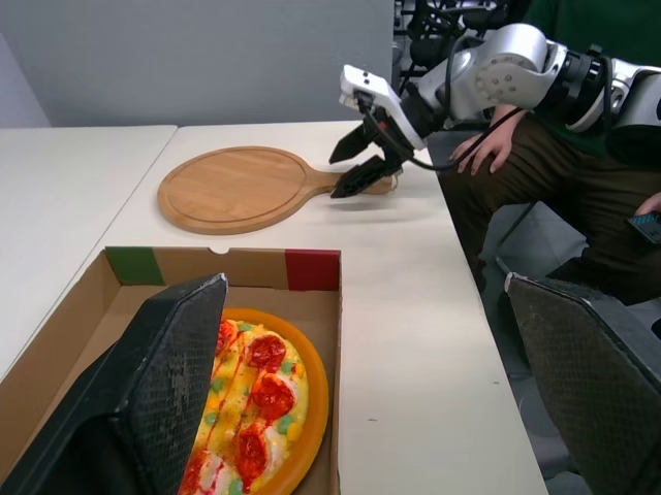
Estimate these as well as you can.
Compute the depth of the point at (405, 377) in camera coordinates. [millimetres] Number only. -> 308
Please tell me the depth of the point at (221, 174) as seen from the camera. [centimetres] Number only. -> 52.3
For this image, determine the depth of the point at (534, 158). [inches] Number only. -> 35.7
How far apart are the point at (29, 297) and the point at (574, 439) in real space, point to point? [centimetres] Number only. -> 43.9
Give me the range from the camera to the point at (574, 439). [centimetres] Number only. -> 7.6
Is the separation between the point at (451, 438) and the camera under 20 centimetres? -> no
